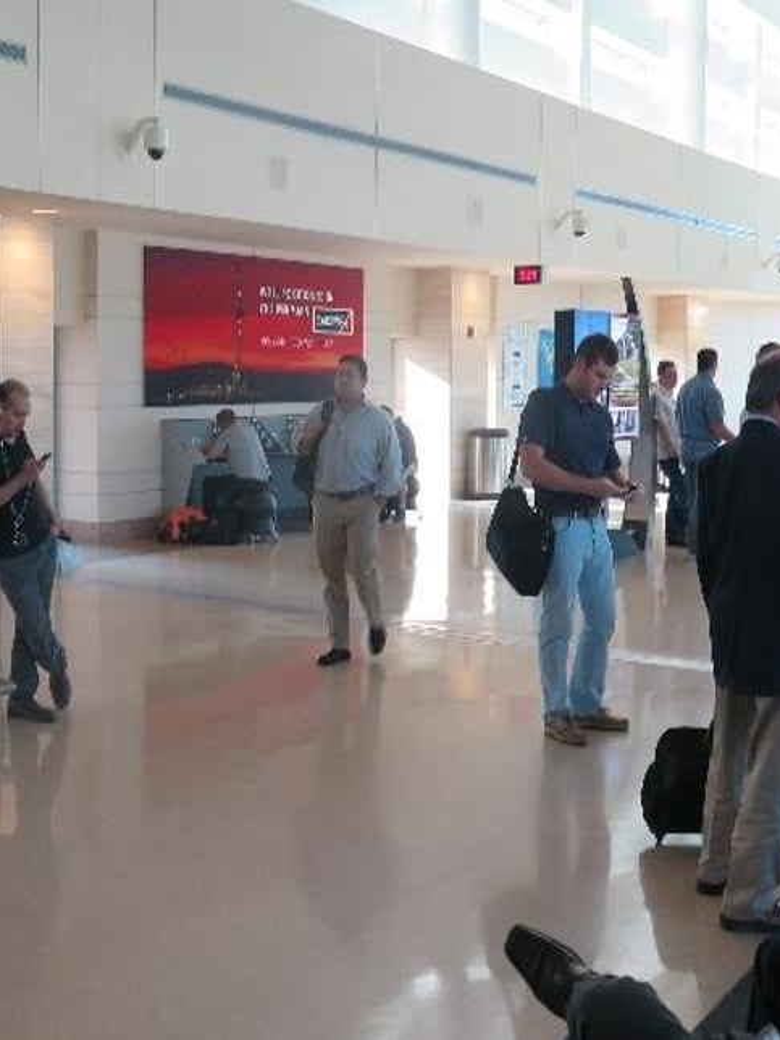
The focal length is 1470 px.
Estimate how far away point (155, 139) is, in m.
11.45
